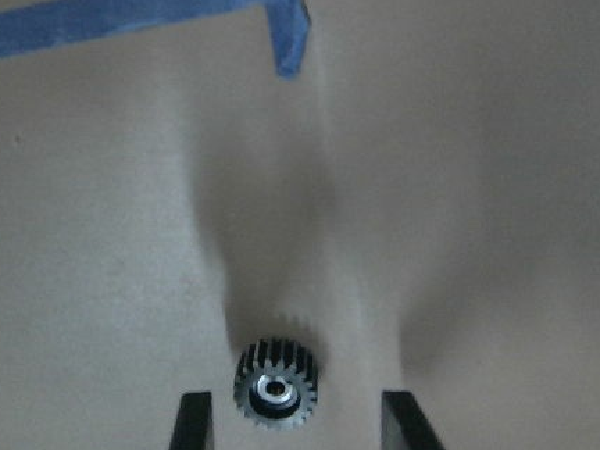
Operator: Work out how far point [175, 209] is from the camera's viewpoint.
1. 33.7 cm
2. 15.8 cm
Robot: 2.
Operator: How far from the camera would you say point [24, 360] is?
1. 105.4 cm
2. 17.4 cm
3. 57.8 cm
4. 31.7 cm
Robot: 2.
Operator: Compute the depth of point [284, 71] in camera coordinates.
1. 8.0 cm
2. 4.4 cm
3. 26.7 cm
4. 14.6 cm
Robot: 4.
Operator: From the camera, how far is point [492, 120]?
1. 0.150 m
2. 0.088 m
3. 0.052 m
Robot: 1.
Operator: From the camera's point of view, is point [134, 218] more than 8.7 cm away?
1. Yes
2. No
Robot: 1.
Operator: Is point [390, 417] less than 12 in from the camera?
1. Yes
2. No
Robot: 1.
